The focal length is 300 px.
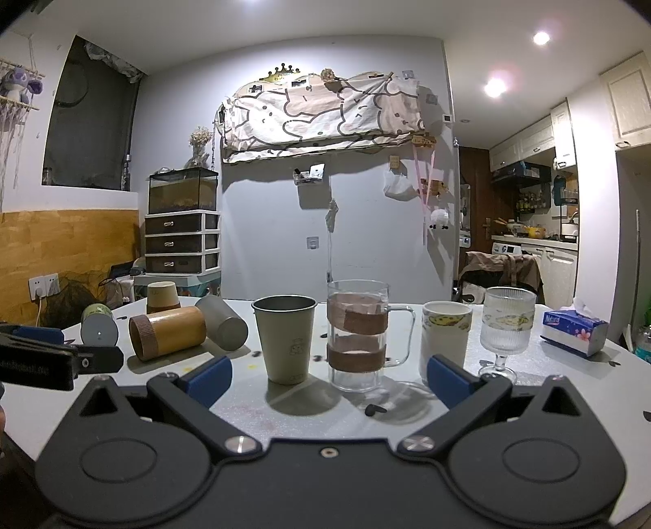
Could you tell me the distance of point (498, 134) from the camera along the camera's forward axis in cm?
235.5

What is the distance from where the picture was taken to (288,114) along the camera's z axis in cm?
121.7

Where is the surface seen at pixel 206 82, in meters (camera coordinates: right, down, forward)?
(-0.664, -1.053, 1.244)

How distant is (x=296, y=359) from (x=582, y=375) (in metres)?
0.409

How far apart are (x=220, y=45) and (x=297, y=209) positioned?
1.032 m

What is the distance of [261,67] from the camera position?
3.960 ft

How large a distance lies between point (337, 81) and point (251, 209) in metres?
0.728

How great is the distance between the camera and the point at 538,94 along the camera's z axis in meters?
1.399

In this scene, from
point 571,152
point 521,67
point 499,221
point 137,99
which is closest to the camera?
point 521,67

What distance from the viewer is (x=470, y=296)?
4.124 ft

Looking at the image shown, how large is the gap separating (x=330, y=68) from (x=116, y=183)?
124.2 cm

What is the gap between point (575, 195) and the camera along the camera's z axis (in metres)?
1.572

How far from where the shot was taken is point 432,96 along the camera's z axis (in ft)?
3.771

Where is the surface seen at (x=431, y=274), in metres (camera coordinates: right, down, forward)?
(0.441, -0.035, 1.296)

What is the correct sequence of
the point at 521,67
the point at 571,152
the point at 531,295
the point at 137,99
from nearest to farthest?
the point at 531,295
the point at 521,67
the point at 137,99
the point at 571,152

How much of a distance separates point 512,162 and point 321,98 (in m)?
2.244

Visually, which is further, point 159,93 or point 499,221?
point 499,221

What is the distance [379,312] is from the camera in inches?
13.07

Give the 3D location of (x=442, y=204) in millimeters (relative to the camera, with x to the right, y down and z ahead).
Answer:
(480, -340, 1228)

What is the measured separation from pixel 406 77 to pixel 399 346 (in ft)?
4.153

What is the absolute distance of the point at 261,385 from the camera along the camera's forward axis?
1.161 feet

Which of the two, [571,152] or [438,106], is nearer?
[438,106]

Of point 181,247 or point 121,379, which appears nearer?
point 121,379
